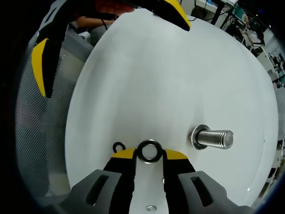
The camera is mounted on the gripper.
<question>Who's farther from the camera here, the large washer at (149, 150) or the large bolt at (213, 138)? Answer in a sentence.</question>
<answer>It would be the large washer.</answer>
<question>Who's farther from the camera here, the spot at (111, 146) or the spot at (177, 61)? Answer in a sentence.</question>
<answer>It would be the spot at (177, 61).</answer>
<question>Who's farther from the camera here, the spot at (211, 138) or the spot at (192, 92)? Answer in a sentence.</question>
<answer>It would be the spot at (192, 92).</answer>
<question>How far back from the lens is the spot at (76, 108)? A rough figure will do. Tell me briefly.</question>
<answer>14cm.</answer>
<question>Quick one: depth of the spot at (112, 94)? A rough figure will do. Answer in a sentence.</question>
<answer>I'd say 14cm.</answer>
